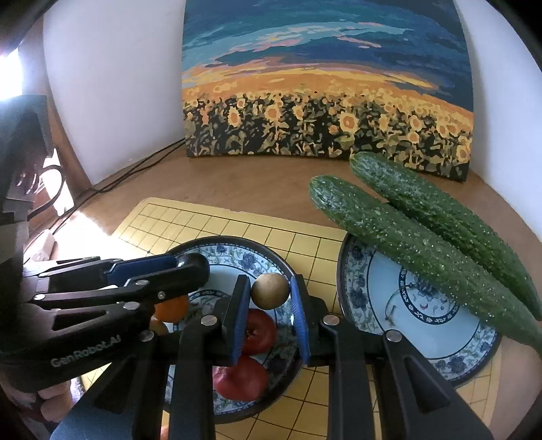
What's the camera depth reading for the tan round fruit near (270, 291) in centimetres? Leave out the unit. 11.5
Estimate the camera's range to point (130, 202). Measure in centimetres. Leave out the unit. 27.8
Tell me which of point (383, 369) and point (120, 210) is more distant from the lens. point (120, 210)
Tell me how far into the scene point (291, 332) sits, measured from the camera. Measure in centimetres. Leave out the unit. 12.4
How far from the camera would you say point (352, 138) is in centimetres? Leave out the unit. 26.1
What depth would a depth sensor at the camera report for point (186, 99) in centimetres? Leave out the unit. 29.4
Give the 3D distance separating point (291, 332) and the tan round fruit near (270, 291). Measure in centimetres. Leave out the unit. 3.6
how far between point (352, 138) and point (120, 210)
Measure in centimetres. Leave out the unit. 37.1
